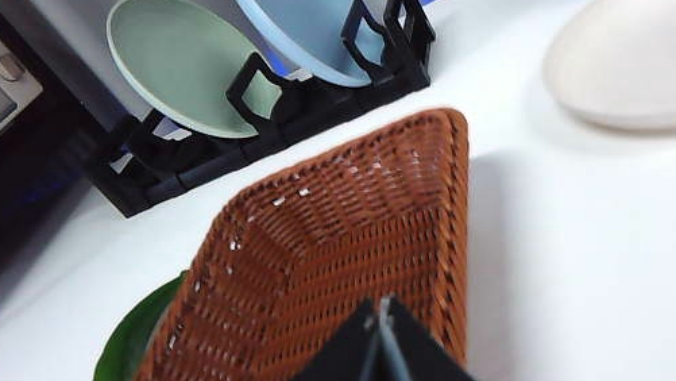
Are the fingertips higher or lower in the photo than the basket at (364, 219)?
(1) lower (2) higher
(1) lower
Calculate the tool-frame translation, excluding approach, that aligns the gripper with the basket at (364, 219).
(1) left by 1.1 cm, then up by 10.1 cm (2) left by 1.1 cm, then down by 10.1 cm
(2) left by 1.1 cm, then down by 10.1 cm
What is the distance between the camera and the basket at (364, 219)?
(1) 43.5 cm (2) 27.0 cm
(1) 43.5 cm
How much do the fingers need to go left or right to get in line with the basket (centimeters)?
left by 1.1 cm
